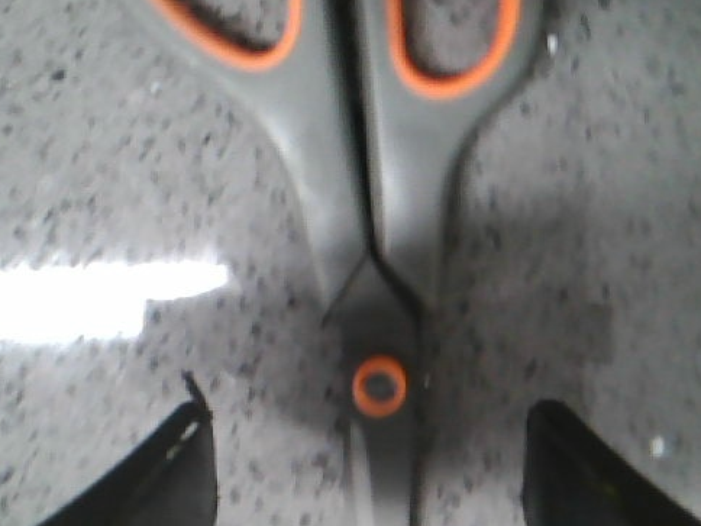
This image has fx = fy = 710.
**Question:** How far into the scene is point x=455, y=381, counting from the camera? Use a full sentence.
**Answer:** From where the picture was taken, point x=455, y=381 is about 0.15 metres away.

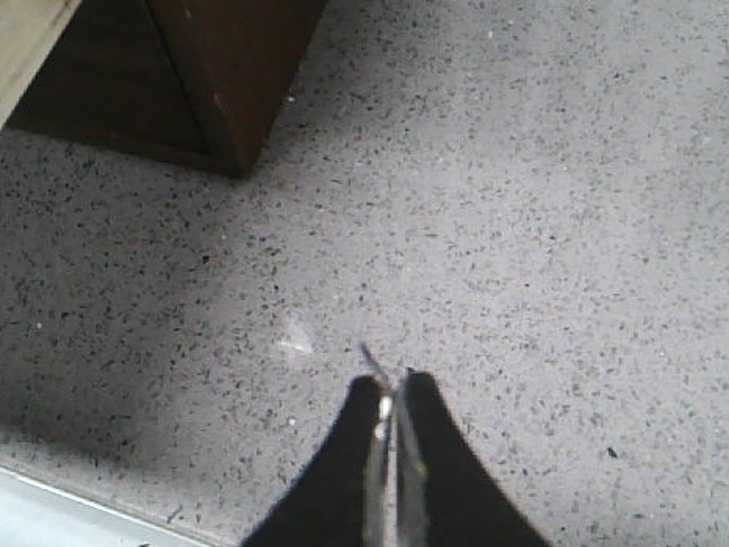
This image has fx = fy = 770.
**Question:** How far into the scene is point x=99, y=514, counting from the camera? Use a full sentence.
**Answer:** From where the picture was taken, point x=99, y=514 is about 0.26 metres away.

